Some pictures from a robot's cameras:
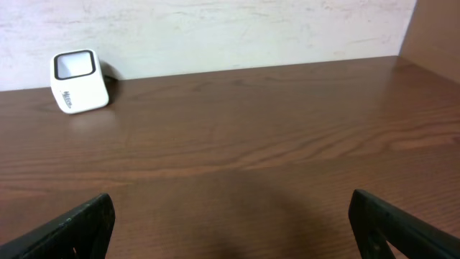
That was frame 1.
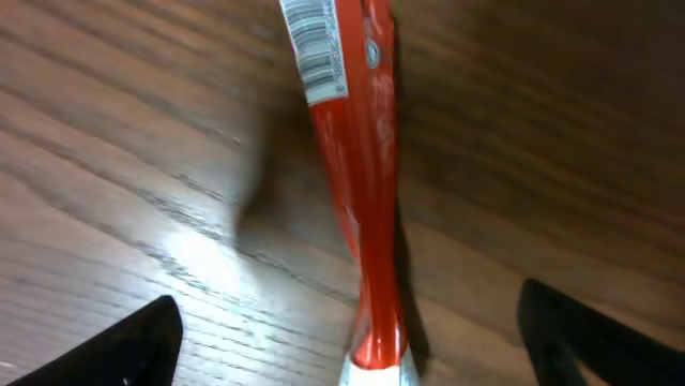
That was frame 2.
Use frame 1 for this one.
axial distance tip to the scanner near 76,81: 0.346 m
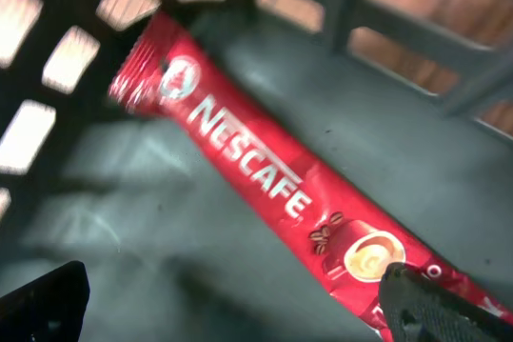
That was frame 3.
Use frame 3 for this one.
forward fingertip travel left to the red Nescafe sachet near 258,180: 0.020 m
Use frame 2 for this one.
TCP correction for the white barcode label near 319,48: 0.006 m to the left, 0.067 m up
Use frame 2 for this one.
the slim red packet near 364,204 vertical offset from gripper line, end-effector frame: 0.022 m up
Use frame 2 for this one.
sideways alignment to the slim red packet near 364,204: 0.008 m to the right
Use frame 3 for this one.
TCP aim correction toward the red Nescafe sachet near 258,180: 0.009 m to the right, 0.025 m up
